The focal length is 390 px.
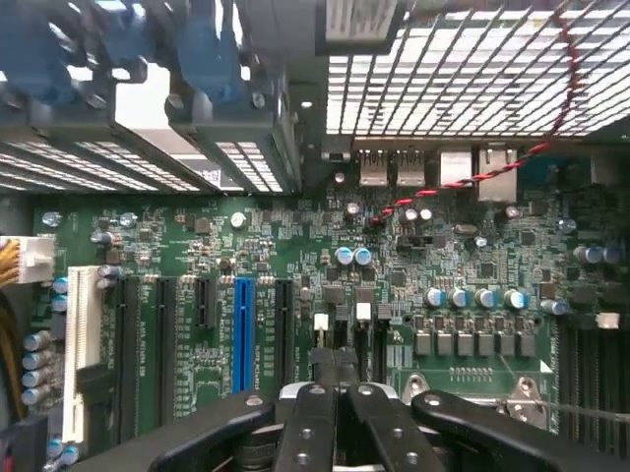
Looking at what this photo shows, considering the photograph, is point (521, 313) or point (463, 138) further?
point (521, 313)

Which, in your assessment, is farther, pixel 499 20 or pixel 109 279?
pixel 109 279

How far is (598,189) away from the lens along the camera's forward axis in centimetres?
20.0

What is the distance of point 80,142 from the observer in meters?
0.110

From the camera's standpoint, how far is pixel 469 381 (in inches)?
7.75

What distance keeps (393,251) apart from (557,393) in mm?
111

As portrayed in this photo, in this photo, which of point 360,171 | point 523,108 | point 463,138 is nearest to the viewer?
point 523,108

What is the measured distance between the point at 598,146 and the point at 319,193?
0.130 m

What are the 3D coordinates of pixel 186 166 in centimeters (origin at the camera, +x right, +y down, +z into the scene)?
(-4.8, -2.8, 14.6)

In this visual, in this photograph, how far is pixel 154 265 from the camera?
0.203m

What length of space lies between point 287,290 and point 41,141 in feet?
0.386

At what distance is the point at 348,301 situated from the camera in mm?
199

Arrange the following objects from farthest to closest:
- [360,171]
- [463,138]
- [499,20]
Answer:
[360,171], [463,138], [499,20]

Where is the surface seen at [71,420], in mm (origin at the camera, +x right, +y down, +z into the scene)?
(-118, 88, 187)

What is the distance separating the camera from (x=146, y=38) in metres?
0.086

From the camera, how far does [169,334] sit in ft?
0.647

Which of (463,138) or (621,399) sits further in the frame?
(621,399)

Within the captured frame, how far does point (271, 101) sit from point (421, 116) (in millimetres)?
72

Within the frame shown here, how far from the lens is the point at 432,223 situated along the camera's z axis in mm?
200

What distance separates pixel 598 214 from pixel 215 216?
200 millimetres

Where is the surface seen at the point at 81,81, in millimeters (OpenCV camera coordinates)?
(-56, -39, 93)

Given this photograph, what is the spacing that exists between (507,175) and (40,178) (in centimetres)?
20.3

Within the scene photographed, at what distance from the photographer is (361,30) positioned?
7.2 centimetres
